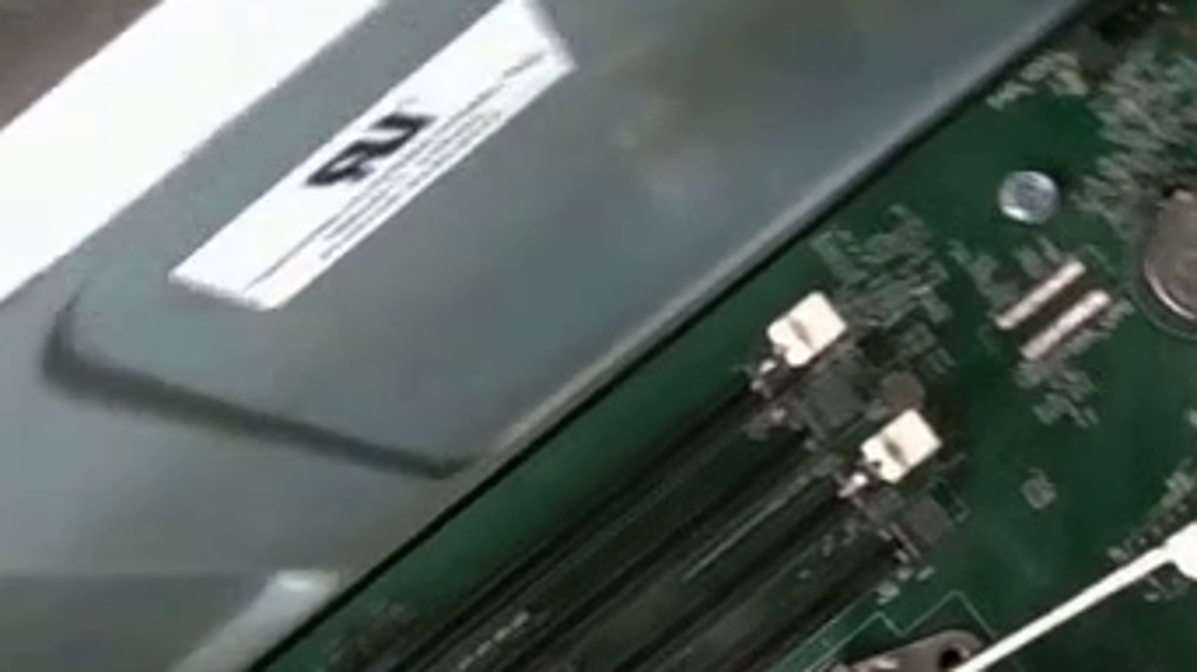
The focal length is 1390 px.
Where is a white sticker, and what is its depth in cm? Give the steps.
Position in the image: (495, 68)
Edges: (215, 297), (549, 25)
Apparent size = √((549 - 215)² + (297 - 25)²) = 431 px
True size ≈ 3.1 cm
Distance from the camera = focal length × true size / apparent size = 1390 × 3.1 / 431 = 10.0 cm
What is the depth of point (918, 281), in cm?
20.6
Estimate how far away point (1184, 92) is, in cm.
20.8
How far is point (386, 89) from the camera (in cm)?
9.0
